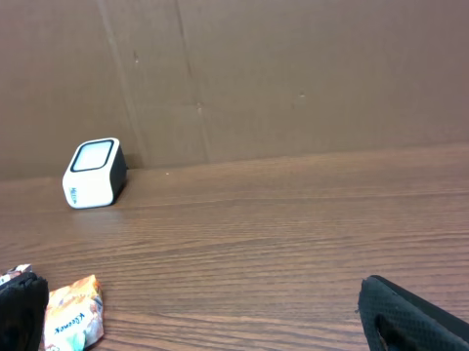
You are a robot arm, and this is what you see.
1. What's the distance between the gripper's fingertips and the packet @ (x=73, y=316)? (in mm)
263
